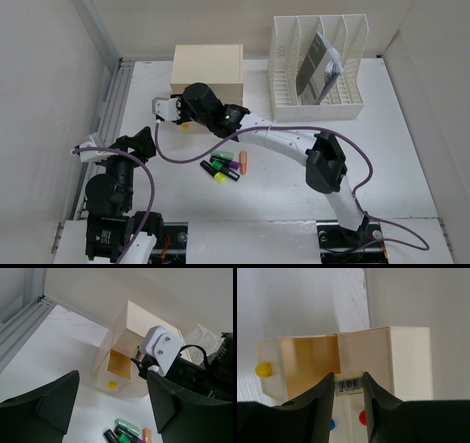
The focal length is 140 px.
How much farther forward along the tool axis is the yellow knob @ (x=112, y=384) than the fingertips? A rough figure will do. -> 97 mm.
